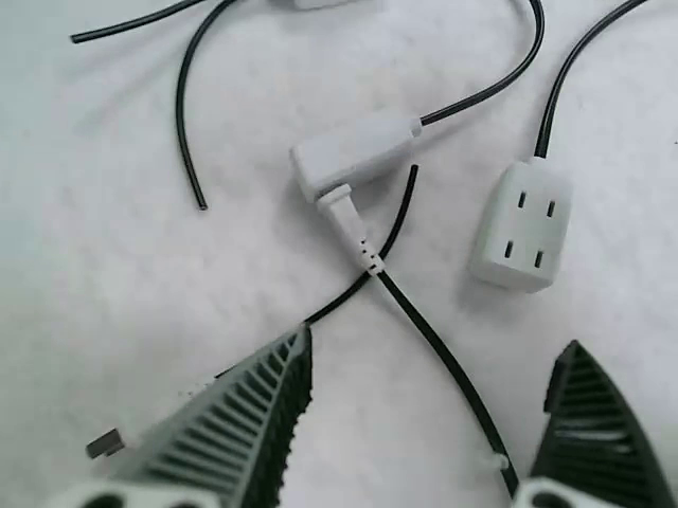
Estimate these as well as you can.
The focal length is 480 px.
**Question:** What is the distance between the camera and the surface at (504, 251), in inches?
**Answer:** 7.3 in

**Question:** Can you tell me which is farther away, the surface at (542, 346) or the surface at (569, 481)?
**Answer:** the surface at (542, 346)

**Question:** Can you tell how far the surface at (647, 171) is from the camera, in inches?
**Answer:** 8.3 in

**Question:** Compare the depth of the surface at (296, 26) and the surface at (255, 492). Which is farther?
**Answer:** the surface at (296, 26)

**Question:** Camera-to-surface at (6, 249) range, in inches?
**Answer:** 8.5 in

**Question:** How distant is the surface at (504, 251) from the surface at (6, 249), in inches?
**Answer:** 8.5 in

